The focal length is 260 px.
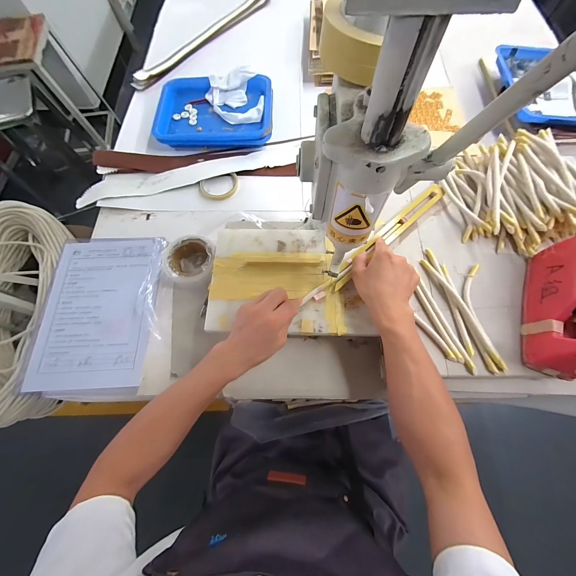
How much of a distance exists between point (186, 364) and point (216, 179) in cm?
41.5

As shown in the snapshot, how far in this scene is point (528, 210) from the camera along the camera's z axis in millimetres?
449

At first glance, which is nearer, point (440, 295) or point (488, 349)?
point (488, 349)

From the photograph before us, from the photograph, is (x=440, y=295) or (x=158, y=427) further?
(x=440, y=295)

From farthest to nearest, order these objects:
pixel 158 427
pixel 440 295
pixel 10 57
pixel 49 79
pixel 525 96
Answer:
pixel 49 79, pixel 10 57, pixel 440 295, pixel 158 427, pixel 525 96

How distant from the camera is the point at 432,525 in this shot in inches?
11.87

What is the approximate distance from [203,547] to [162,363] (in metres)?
0.277

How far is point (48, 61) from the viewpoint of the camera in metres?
1.202

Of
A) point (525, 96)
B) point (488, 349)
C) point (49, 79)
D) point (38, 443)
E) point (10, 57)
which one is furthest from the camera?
point (38, 443)

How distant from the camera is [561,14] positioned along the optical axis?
168.0 centimetres

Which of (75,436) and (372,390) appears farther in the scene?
(75,436)

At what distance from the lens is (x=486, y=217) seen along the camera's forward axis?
1.563ft

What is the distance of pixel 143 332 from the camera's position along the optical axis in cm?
48.9

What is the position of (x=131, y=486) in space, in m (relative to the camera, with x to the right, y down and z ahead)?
(-0.194, 0.245, 0.324)

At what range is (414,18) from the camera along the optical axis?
5.46 inches

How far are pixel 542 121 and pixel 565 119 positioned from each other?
41mm

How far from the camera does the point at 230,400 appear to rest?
45.8 cm

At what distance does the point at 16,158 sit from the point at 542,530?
2.768 m

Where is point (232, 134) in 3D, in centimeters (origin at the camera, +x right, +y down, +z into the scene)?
(-13.5, -37.6, 64.3)

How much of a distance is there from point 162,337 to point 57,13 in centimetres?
175.3

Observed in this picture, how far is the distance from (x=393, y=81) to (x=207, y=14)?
3.919 ft

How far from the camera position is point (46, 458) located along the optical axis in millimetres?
1382

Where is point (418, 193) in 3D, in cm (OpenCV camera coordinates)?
(25.9, -18.7, 52.1)
